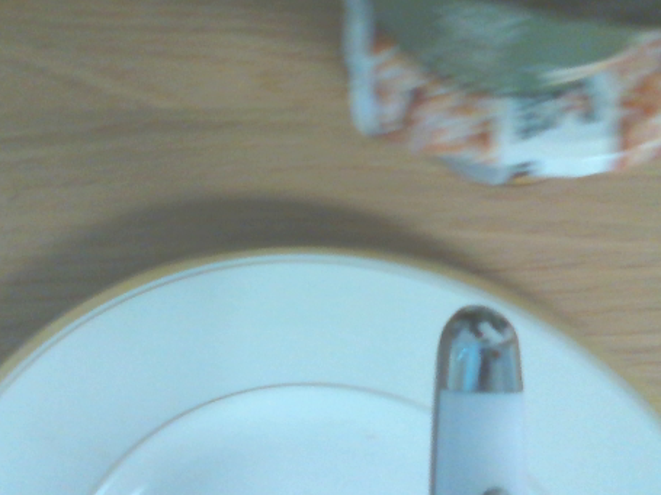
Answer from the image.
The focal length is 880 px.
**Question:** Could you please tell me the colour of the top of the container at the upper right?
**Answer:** Dull green.

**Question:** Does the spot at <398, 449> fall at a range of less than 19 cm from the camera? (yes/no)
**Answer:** No

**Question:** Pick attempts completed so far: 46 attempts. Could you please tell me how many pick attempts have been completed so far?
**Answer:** So far, 46 attempts have been completed.

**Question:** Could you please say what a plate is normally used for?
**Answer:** Holding or serving food.

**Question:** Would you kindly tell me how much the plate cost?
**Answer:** Sorry, the photo can't show that.

